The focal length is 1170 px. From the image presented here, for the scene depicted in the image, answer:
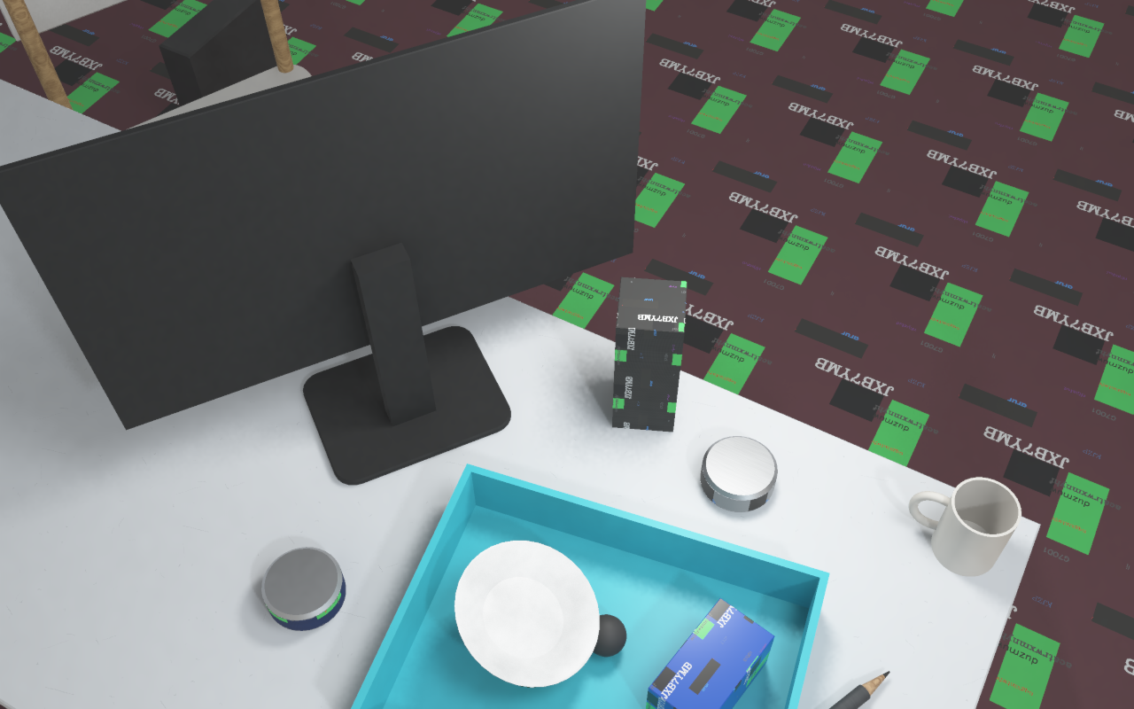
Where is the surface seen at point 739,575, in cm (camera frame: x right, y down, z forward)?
(18.3, 23.5, 124.7)

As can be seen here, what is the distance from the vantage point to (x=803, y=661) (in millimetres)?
1139

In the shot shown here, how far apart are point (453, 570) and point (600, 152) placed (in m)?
0.48

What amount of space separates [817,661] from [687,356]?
1.11 metres

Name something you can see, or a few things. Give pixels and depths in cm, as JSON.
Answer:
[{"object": "monitor", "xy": [346, 228], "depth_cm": 115.4}]

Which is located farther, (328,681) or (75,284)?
(328,681)

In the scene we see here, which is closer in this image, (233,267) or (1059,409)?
(233,267)

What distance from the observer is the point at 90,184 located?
3.250 feet

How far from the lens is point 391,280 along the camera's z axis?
119.8 cm

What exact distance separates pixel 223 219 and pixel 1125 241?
2025 millimetres

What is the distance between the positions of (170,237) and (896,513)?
82.6cm

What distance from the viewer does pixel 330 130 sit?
1056 mm

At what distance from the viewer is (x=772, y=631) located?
1.24 meters

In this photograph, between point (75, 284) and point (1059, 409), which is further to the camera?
point (1059, 409)

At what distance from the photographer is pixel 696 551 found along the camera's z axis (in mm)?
1239

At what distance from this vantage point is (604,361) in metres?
1.46

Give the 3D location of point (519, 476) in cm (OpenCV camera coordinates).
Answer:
(-5.5, 14.1, 135.6)

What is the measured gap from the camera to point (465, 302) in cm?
131.7
